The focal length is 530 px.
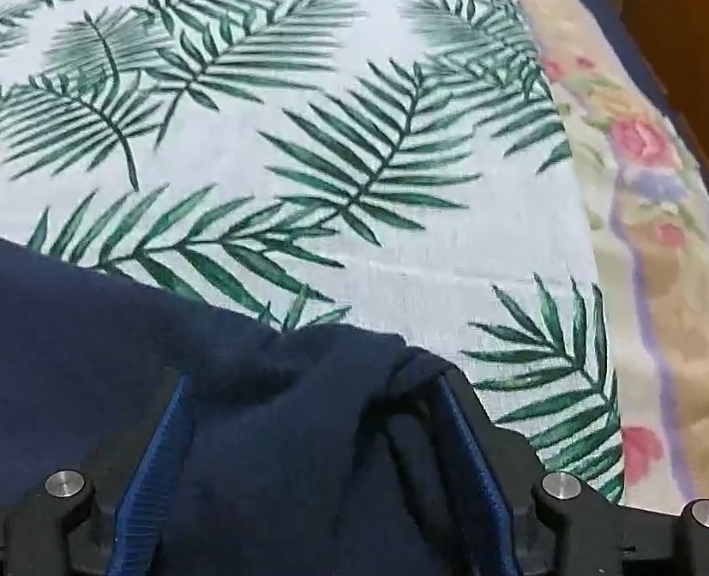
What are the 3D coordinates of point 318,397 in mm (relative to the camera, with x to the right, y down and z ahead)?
(-8, 24, 116)

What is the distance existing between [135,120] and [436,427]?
169mm

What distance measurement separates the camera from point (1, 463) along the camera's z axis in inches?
4.05

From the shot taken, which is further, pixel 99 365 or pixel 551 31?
pixel 551 31

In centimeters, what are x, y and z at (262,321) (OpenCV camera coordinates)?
(-2.3, 0.9, 13.4)

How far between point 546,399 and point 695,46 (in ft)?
5.272

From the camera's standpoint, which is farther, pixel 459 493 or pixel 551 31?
pixel 551 31

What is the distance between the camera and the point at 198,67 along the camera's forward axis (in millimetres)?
220

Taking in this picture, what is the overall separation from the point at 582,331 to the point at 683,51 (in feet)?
5.365

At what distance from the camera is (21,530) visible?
0.201 ft

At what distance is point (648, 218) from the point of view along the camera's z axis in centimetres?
54.2

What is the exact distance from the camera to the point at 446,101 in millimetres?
205

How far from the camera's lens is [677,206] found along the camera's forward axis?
56.1cm

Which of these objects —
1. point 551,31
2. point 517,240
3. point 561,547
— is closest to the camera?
point 561,547

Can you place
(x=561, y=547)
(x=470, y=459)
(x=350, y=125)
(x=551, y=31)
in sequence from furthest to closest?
(x=551, y=31) → (x=350, y=125) → (x=470, y=459) → (x=561, y=547)

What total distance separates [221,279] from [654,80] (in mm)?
929

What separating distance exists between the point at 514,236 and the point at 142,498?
0.431 feet

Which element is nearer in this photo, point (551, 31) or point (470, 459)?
point (470, 459)

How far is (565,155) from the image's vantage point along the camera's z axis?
0.187 m

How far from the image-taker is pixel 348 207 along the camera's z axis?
169mm

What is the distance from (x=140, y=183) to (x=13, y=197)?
55 mm

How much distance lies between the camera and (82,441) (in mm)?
111

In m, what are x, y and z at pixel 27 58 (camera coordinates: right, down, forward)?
(-0.182, -0.127, 0.235)
